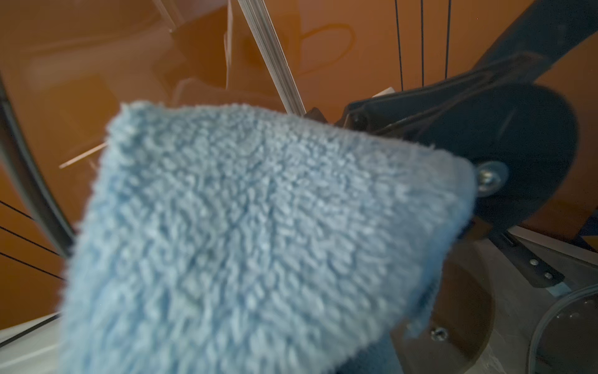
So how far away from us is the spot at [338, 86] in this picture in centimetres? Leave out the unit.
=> 52.0
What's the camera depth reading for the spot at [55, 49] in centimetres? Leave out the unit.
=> 36.4
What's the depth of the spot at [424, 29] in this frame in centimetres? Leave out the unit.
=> 32.3
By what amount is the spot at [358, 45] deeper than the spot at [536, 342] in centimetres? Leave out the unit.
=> 17.9
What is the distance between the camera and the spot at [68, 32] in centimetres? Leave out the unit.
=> 36.8
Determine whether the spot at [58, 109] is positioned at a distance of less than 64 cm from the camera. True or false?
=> true
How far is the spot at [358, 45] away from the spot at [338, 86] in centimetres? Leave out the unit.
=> 11.0
